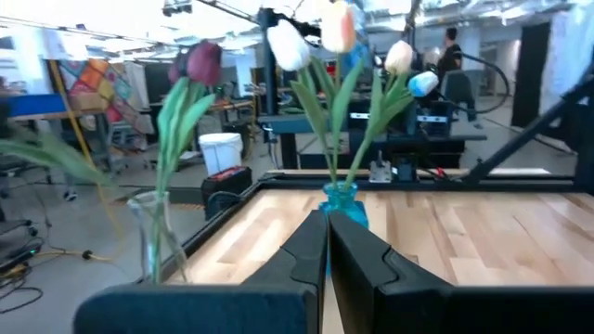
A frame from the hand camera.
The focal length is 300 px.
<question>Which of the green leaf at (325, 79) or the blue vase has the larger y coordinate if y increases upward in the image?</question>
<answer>the green leaf</answer>
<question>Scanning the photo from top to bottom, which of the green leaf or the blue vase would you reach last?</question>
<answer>the blue vase</answer>
